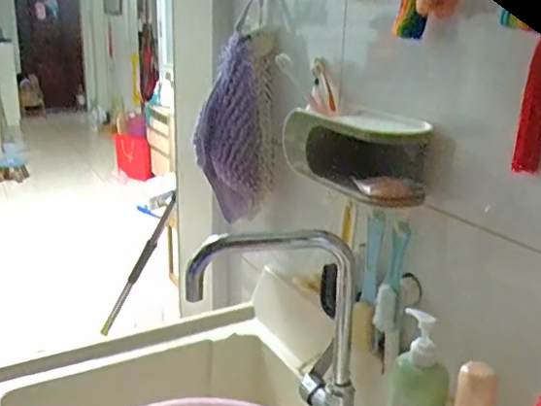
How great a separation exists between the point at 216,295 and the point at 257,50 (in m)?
0.595

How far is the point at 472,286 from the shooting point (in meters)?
0.774

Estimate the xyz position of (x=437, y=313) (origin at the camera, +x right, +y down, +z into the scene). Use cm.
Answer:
(23.4, 15.5, 79.7)

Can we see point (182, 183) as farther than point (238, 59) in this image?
Yes

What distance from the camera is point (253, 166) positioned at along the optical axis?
107.9cm

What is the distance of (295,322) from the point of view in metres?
1.136

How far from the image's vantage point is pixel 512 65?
2.272ft

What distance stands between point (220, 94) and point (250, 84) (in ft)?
0.197

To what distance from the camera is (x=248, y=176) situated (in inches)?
42.53

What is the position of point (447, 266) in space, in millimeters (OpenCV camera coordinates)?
(246, 89, 793)

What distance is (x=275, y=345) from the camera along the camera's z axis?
3.752 ft

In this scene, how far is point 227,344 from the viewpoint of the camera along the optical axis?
1.056 metres

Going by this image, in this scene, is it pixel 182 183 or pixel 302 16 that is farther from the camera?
pixel 182 183

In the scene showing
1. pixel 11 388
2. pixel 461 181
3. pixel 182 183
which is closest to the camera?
pixel 461 181

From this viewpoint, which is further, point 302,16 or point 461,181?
point 302,16

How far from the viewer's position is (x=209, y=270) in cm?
132.2

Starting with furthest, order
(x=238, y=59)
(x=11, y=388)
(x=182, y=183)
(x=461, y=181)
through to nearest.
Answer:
1. (x=182, y=183)
2. (x=238, y=59)
3. (x=11, y=388)
4. (x=461, y=181)

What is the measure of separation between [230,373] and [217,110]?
0.489 meters

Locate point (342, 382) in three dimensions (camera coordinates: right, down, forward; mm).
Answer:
(99, 246, 780)

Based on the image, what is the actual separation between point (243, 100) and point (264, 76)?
61 millimetres

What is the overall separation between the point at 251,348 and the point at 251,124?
420 millimetres

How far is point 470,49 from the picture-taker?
0.703m

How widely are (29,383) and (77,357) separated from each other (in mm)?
84
